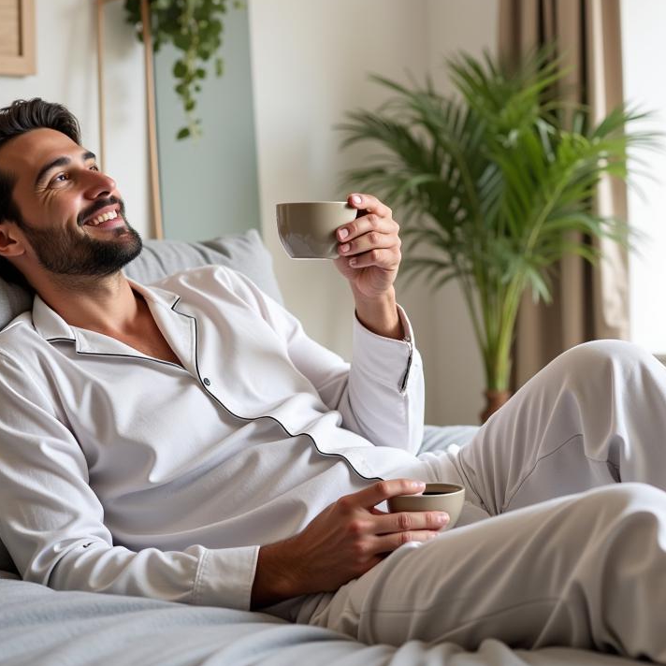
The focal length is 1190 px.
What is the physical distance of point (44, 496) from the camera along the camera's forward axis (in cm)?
158

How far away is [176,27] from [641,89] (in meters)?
1.61

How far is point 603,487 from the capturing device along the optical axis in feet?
4.04

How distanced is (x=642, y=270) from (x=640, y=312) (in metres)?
0.14

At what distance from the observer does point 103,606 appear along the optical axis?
1.40 meters

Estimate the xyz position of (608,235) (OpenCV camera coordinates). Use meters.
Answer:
(0.86, -0.31, 3.68)

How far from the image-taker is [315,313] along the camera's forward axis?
3.98 m

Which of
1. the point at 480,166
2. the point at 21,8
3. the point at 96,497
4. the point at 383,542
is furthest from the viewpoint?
the point at 480,166

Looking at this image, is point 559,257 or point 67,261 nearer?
point 67,261

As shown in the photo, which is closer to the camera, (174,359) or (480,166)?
(174,359)

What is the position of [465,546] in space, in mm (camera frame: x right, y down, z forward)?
(145, 234, 1308)

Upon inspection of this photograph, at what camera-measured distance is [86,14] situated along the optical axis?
3301 mm

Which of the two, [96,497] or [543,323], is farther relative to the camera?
[543,323]

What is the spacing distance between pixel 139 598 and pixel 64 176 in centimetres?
78

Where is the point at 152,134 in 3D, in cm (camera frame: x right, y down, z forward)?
(-52, -57, 342)

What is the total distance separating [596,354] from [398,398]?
17.1 inches

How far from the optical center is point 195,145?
3.55 meters

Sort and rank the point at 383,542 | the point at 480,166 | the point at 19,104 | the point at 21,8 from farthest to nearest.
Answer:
the point at 480,166 → the point at 21,8 → the point at 19,104 → the point at 383,542

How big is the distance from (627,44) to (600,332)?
96 cm

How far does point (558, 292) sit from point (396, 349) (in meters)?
2.21

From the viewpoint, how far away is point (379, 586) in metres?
1.37

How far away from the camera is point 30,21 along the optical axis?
3.12m

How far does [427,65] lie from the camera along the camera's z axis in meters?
4.42
